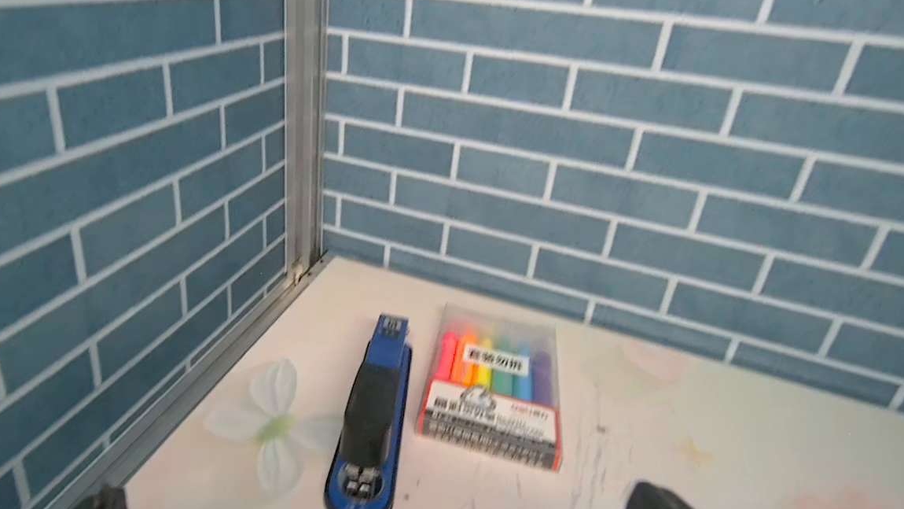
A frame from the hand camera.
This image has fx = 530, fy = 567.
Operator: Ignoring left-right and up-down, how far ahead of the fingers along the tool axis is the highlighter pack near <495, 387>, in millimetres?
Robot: 217 mm.
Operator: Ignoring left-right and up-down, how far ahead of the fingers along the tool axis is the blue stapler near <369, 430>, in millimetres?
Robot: 147 mm.
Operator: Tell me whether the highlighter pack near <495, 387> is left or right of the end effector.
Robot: Right.
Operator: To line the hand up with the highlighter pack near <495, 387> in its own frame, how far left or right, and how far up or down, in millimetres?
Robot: Right by 85 mm, then down by 203 mm.
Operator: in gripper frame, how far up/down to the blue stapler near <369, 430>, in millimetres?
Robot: Down by 161 mm.
